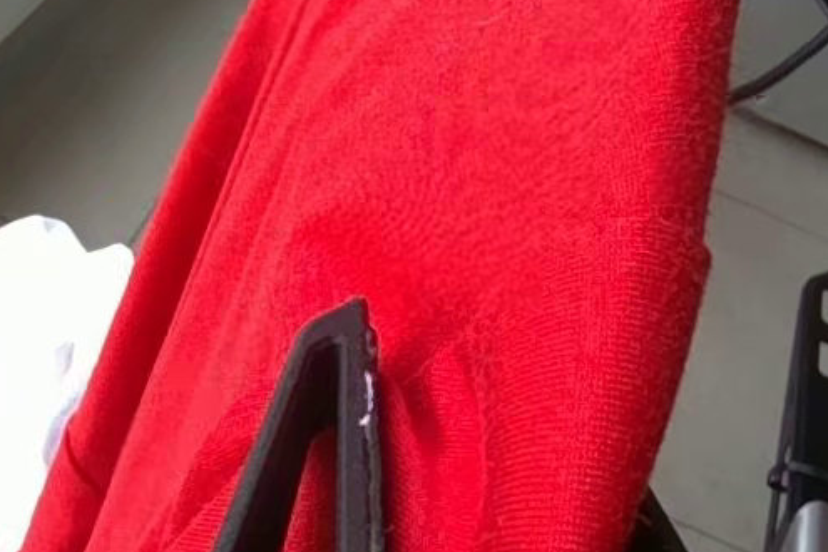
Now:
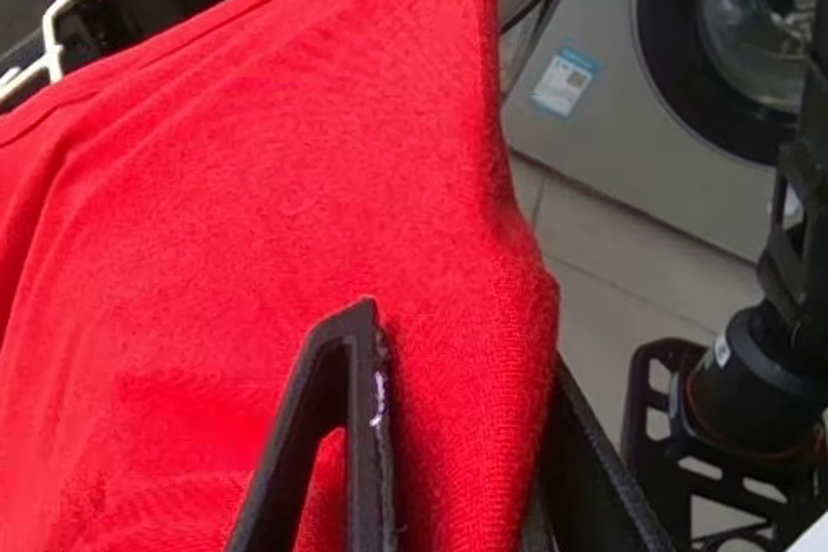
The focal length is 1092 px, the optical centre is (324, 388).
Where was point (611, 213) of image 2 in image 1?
[767, 135]
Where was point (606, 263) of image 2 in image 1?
[760, 189]
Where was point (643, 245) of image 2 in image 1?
[801, 169]
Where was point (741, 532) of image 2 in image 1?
out of view
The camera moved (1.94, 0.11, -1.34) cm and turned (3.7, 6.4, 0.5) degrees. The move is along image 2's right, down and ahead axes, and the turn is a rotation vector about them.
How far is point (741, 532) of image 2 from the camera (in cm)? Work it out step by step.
In image 1: out of view, so can't triangulate
Depth ≈ 73.5 cm
